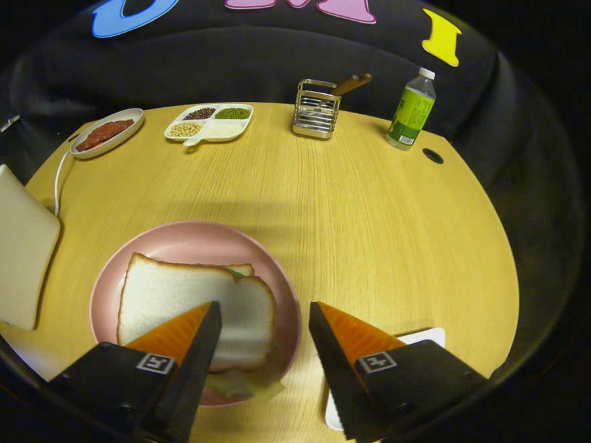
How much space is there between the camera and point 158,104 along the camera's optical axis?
1.481 ft

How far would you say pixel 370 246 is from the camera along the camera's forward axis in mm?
242

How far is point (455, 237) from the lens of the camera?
26.5 centimetres

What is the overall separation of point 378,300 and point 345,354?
14.0 cm

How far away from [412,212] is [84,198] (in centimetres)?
51.8

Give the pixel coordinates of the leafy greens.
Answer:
(246,382)

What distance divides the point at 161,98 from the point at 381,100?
0.616 meters

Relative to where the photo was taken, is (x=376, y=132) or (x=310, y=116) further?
(x=376, y=132)

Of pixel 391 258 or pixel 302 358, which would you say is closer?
pixel 302 358

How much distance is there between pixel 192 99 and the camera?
0.462m

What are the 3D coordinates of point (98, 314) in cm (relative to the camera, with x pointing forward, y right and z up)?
(12.1, -17.7, -10.0)

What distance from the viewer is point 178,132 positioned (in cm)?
32.6

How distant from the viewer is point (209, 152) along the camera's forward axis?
12.54 inches

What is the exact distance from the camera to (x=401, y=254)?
23.9 centimetres

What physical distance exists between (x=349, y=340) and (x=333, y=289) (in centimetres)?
11.5

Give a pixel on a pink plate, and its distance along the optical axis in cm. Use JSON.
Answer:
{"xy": [182, 241], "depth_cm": 20.0}

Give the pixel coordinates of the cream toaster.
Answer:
(8, 244)

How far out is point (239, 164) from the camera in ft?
0.999

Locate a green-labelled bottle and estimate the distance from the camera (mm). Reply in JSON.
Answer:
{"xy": [411, 111], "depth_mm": 308}

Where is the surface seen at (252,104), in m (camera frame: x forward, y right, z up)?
(0.445, -0.093, 0.323)

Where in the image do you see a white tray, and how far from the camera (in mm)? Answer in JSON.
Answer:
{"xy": [430, 334], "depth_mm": 170}

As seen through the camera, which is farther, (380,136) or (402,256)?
(380,136)
